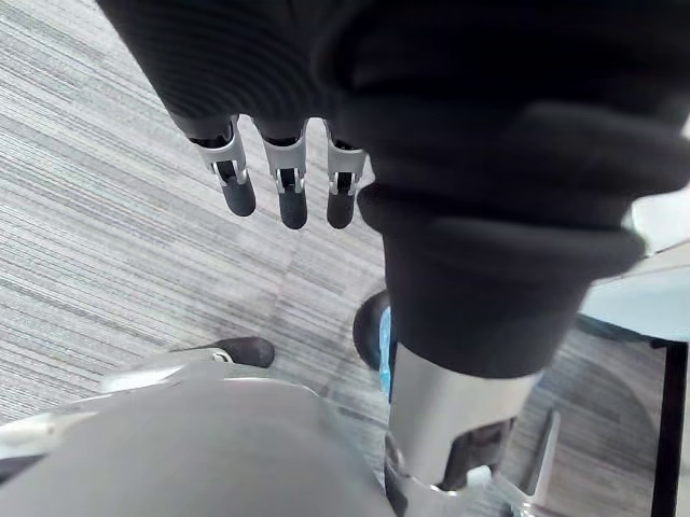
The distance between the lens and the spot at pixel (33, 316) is 44 cm.
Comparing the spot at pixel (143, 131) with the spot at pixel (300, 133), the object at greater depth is the spot at pixel (143, 131).
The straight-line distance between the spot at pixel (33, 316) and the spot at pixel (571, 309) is 62 cm.
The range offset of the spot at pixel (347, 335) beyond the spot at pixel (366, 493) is 49 cm.
